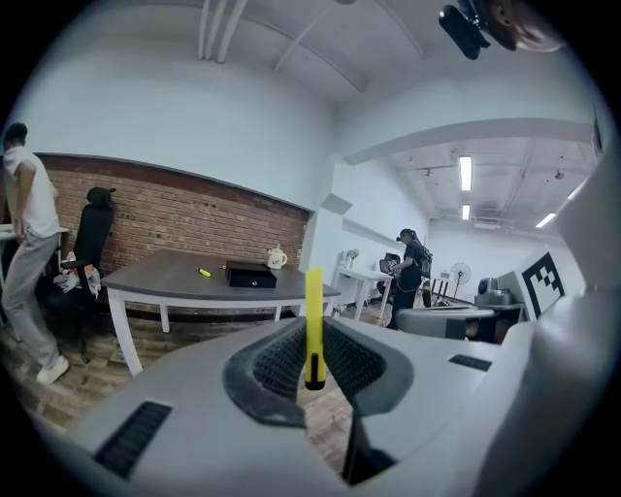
1. Going by depth from the camera, is the point at 307,255 the nearer one relative to the point at 194,150? Yes or no?
No.
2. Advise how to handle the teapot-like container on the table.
Hold it upright by its handle.
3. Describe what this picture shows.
A gripper holds a slim yellow object upright in a white room with a brick-patterned wall, a table holding a black box, and two people in the background.
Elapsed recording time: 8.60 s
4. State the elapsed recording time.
8.60 s
5. Hey, which is nearer the camera, the slim yellow utility knife at 313,311 or the point at 393,259?
The slim yellow utility knife at 313,311.
6. Which sits further from the lens, the point at 345,143 or the point at 303,277?
The point at 345,143.
7. How far would I have to move to get from the slim yellow utility knife at 313,311 to the point at 345,143 in a straight line? A rough figure will do.
Roughly 2.0 meters.
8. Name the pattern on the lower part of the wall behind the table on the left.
Reddish-brown brickwork
